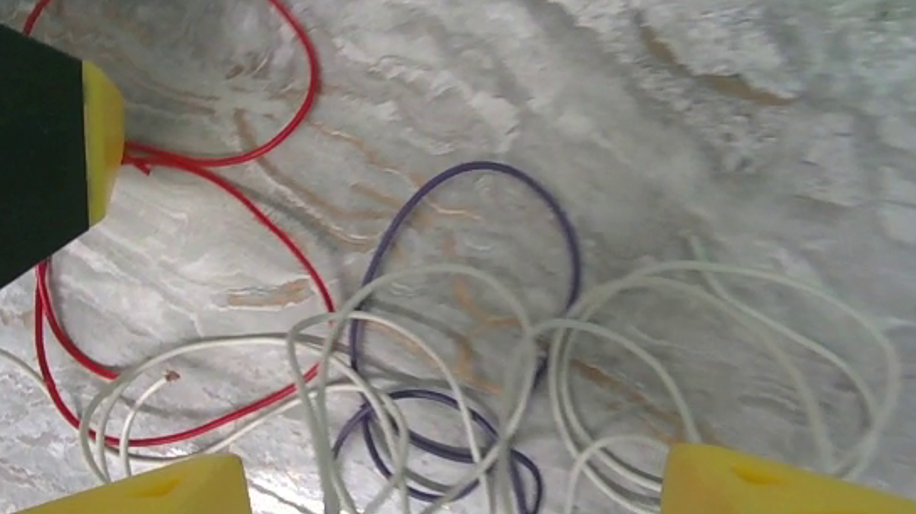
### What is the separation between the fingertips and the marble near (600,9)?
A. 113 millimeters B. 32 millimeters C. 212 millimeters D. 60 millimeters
A.

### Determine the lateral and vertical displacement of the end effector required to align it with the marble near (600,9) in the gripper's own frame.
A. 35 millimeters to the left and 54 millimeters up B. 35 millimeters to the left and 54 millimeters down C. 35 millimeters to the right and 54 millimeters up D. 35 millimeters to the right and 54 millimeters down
C.

